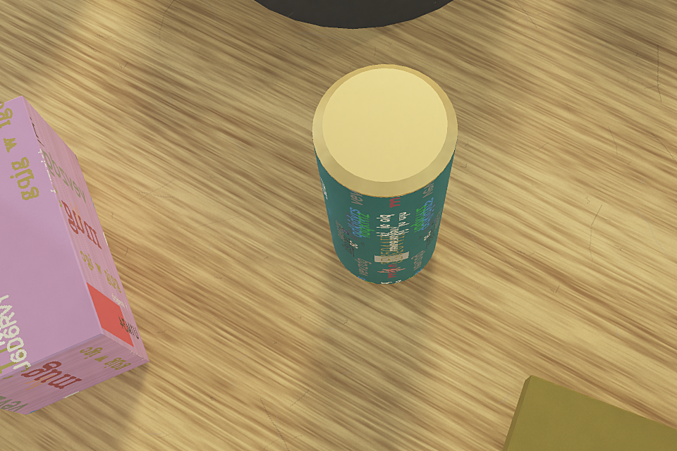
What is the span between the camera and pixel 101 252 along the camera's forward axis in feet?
1.32

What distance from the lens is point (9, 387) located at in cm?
35.3

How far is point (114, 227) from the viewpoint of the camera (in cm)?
43.1

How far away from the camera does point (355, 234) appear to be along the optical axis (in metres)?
0.34

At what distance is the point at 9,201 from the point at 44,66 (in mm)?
132

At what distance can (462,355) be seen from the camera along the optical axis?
1.314 feet

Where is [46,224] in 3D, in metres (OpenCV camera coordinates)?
(-0.127, 0.000, 0.357)

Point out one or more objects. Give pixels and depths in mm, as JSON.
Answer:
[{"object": "can", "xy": [384, 168], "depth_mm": 289}]

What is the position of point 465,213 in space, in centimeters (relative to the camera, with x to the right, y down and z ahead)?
(6.5, -0.6, 42.4)

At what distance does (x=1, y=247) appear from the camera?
35.5cm

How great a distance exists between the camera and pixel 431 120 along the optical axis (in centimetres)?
29.4

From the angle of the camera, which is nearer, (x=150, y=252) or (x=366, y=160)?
(x=366, y=160)

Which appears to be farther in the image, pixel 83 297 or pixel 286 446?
pixel 286 446

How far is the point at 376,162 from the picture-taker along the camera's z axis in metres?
0.29

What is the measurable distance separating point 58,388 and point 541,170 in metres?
0.26

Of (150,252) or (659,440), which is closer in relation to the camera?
(659,440)

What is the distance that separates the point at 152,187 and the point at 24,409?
0.13 metres

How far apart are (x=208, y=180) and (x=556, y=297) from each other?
19.0cm
